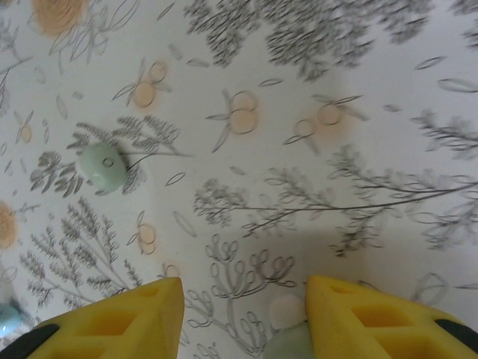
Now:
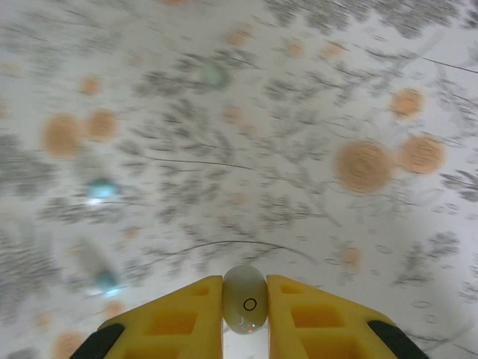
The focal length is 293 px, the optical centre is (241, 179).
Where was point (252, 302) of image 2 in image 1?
moved
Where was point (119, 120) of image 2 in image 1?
[19, 221]
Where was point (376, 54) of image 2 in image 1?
[446, 133]
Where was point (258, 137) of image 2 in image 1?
[187, 289]
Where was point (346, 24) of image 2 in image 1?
[365, 50]
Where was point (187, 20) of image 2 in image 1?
[77, 63]
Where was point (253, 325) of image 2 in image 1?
moved
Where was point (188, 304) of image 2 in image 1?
on the gripper
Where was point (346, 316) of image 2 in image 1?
on the gripper
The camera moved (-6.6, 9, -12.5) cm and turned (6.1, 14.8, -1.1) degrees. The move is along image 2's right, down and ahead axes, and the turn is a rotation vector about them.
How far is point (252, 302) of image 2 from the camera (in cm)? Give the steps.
Match in image 1: it moved, so can't triangulate
Depth ≈ 8.5 cm
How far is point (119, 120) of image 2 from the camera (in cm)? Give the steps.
Match in image 1: (19, 221)
Lens distortion: small
With the camera's turn undone = (19, 221) rotated by (-6.1, -14.8, 1.1) degrees = (-144, 265)
Shift in x = -144 - 119 = -263 px
Pixels from centre = -144 - 241 = -385 px
Depth = (focal length * move right - pixels from centre * move ahead) / shift = (293 * (-6.6) - (-385) * (-12.5)) / (-263) = (-1933.8 - 4812.5) / (-263) = -6746.3 / (-263) = 25.7 cm
